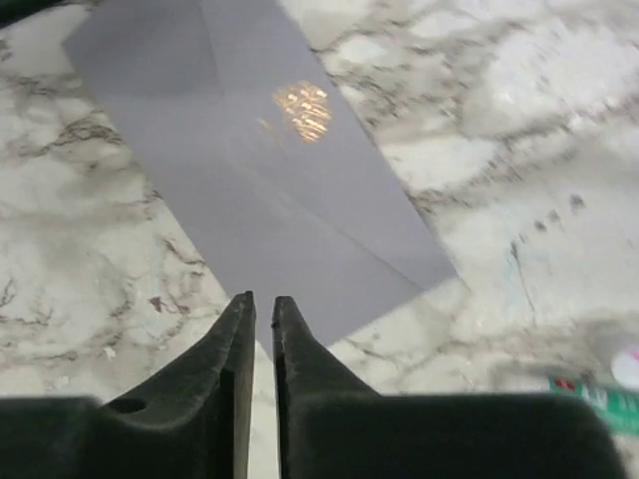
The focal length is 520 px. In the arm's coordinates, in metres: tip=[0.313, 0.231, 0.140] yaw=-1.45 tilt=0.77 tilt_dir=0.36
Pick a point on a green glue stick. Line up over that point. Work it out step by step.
Green glue stick: at (633, 415)
Spot straight below the gripper: (329, 250)
Error right in the picture ≈ 0.142 m
Error up in the picture ≈ -0.073 m
Picture right, in the arm's axes = (cos(yaw), sin(yaw)) = (cos(-1.45), sin(-1.45)) = (0.121, -0.993)
Picture up, in the arm's axes = (-sin(yaw), cos(yaw)) = (0.993, 0.121)
Move = error right × picture right + error up × picture up = 0.142 × (0.121, -0.993) + (-0.073) × (0.993, 0.121) = (-0.055, -0.150) m
New position = tip + move = (0.313, 0.231) + (-0.055, -0.150) = (0.258, 0.081) m
Distance to move = √((-0.055)² + (-0.150)²) = 0.160 m
Lined up to begin with (within 0.02 m)? 0.160 ≥ 0.02, so no
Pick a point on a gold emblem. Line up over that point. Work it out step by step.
Gold emblem: at (303, 103)
Spot straight below the gripper: (329, 250)
Error right in the picture ≈ -0.013 m
Error up in the picture ≈ 0.075 m
Picture right, in the arm's axes = (cos(yaw), sin(yaw)) = (cos(-1.45), sin(-1.45)) = (0.121, -0.993)
Picture up, in the arm's axes = (-sin(yaw), cos(yaw)) = (0.993, 0.121)
Move = error right × picture right + error up × picture up = -0.013 × (0.121, -0.993) + 0.075 × (0.993, 0.121) = (0.073, 0.022) m
New position = tip + move = (0.313, 0.231) + (0.073, 0.022) = (0.386, 0.253) m
Distance to move = √(0.073² + 0.022²) = 0.076 m
Lined up to begin with (within 0.02 m)? 0.076 ≥ 0.02, so no
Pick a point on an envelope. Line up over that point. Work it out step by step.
Envelope: at (238, 126)
Spot straight below the gripper: (329, 250)
Error right in the picture ≈ -0.048 m
Error up in the picture ≈ 0.064 m
Picture right, in the arm's axes = (cos(yaw), sin(yaw)) = (cos(-1.45), sin(-1.45)) = (0.121, -0.993)
Picture up, in the arm's axes = (-sin(yaw), cos(yaw)) = (0.993, 0.121)
Move = error right × picture right + error up × picture up = -0.048 × (0.121, -0.993) + 0.064 × (0.993, 0.121) = (0.058, 0.055) m
New position = tip + move = (0.313, 0.231) + (0.058, 0.055) = (0.371, 0.286) m
Distance to move = √(0.058² + 0.055²) = 0.080 m
Lined up to begin with (within 0.02 m)? 0.080 ≥ 0.02, so no
